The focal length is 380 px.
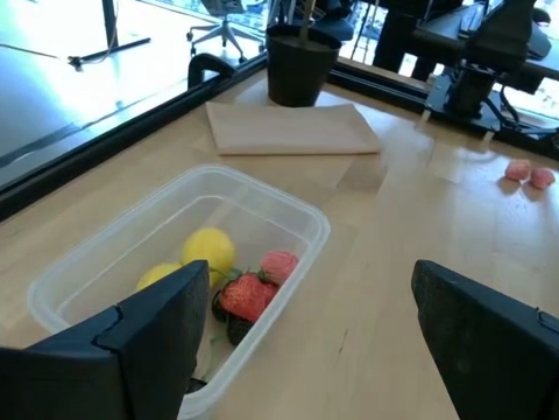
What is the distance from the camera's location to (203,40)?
2.837 metres

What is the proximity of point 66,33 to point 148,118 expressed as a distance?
2839 millimetres

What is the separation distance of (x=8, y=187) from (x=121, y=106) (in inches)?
75.61

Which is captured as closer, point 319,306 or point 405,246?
point 319,306

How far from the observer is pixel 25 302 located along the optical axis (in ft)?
0.894

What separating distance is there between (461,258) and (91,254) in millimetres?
355

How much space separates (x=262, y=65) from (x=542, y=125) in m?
0.492

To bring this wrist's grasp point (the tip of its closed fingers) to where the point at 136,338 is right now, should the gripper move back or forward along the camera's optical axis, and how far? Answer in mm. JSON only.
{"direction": "back", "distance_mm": 44}

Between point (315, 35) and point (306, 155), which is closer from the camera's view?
point (306, 155)

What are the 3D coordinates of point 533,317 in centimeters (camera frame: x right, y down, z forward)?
(4.8, 2.0, 7.1)

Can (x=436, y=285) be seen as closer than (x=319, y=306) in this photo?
Yes

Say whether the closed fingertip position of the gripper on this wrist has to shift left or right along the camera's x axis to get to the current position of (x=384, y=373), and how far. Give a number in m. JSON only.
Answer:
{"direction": "right", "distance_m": 0.072}

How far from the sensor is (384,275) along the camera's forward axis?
14.32 inches

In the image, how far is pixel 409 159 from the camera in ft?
1.783

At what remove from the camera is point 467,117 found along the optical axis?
628 millimetres

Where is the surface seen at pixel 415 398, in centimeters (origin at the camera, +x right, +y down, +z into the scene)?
(9.9, 13.7, 27.4)

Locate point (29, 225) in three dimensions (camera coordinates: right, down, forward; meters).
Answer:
(-0.224, 0.014, 0.330)

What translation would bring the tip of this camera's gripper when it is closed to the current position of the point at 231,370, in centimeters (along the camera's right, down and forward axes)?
(-3.2, 6.1, 8.0)

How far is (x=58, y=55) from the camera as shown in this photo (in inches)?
93.96

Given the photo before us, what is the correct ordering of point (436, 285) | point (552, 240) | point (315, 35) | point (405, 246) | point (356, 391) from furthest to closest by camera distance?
point (315, 35) → point (552, 240) → point (405, 246) → point (356, 391) → point (436, 285)

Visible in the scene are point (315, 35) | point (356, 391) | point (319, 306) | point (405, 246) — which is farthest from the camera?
point (315, 35)

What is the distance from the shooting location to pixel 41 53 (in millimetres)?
2378

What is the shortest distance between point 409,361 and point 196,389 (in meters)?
0.167

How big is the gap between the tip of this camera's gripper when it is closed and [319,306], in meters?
0.223

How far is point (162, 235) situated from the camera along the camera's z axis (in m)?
0.275

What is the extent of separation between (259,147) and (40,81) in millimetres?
2223

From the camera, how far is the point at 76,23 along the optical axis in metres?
2.833
